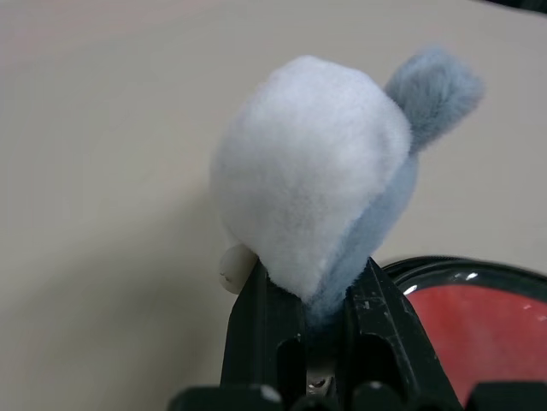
Question: Can you measure the point at 338,165 to the fluffy white-and-grey plush toy @ 325,196 in meters?
Answer: 0.006 m

Question: How far from the camera would you say the point at 304,151 is?
A: 0.063 m
B: 0.138 m
C: 0.043 m
D: 0.093 m
Answer: A

Question: depth from camera for the point at 268,154
A: 0.316 m
B: 0.188 m
C: 0.067 m
D: 0.112 m
Answer: C

Question: The fluffy white-and-grey plush toy @ 325,196 is how far from the camera?
A: 0.060 m
B: 0.103 m
Answer: A

Question: How much distance separates the camera from the point at 473,88?
A: 0.041 m
B: 0.067 m
Answer: B

Question: Let me know whether the point at 298,237 is farther from the camera than 0.1 m.
A: Yes
B: No
Answer: B

